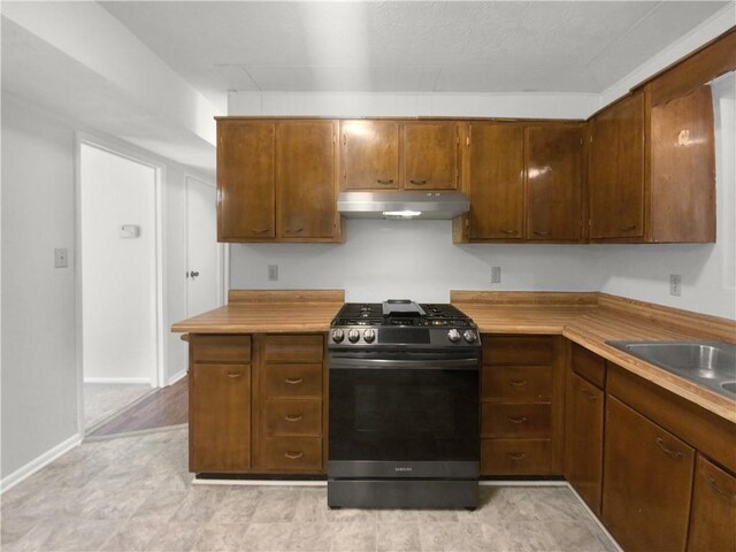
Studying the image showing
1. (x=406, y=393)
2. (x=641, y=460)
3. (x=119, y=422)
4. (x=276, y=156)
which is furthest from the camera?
(x=119, y=422)

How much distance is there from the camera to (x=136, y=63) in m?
2.27

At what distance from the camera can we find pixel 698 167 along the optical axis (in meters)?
1.92

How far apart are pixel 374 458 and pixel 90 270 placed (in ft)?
11.2

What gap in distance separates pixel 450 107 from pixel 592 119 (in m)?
0.96

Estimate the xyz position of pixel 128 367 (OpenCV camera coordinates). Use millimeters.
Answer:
(-2393, 912, 3830)

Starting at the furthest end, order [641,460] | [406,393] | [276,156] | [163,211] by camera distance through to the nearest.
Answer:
[163,211], [276,156], [406,393], [641,460]

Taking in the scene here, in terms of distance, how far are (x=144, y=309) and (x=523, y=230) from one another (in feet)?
11.4

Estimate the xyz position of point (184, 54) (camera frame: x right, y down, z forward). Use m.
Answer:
(-1.15, -1.39, 2.41)

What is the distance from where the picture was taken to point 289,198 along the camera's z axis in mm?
2572

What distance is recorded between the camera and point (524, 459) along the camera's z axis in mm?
2238

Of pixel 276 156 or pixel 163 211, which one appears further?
pixel 163 211

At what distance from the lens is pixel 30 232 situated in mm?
2352

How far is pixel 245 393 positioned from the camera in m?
2.20

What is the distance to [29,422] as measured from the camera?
92.0 inches

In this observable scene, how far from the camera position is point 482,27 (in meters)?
2.08

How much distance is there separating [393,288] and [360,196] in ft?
2.73

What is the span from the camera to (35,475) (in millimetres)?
2314

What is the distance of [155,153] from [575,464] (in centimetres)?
402

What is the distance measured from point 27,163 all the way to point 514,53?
303 cm

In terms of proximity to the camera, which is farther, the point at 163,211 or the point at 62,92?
the point at 163,211

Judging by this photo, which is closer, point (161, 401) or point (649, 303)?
point (649, 303)

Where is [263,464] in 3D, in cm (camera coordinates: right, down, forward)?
(-60, 109, 222)
